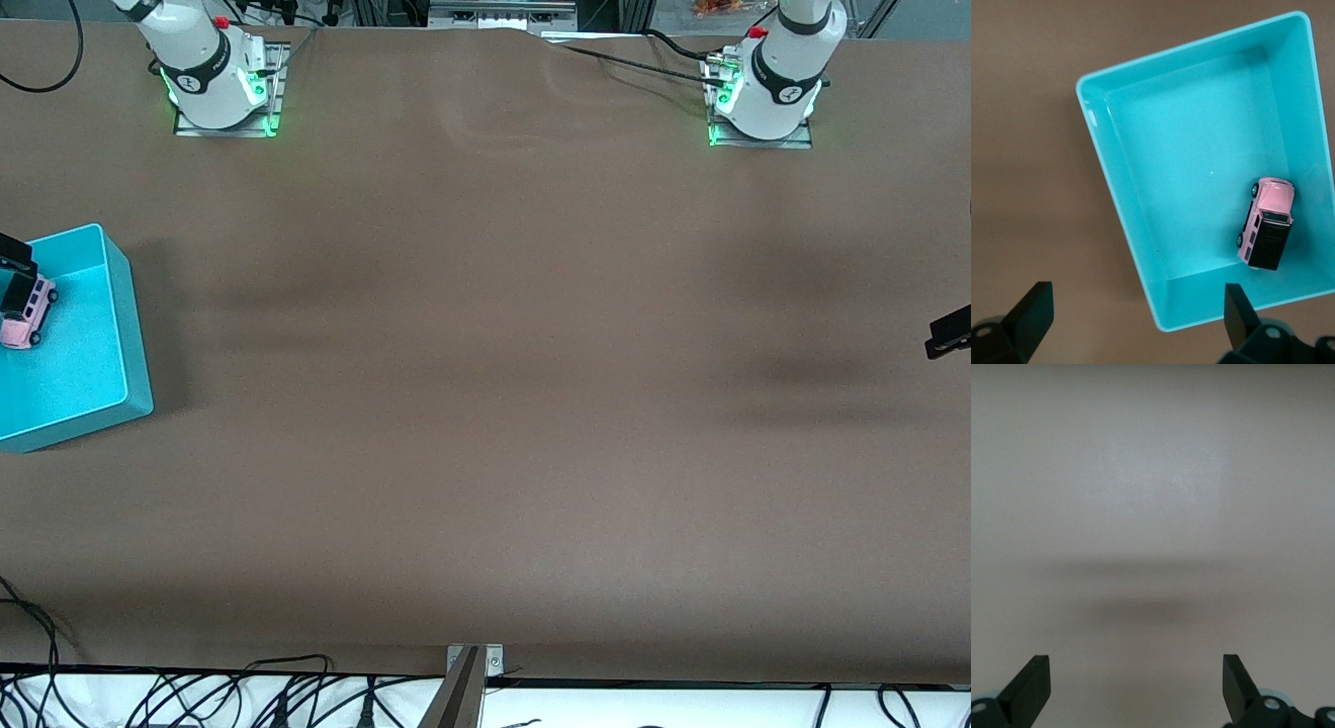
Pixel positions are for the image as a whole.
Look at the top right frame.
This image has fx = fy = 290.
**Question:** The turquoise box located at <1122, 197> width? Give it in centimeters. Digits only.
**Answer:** 24.1

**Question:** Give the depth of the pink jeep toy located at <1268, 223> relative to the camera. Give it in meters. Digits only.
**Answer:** 0.382

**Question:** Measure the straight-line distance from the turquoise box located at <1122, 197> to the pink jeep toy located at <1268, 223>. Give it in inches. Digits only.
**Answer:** 7.5

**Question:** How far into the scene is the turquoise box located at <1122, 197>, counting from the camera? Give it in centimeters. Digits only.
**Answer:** 35.3

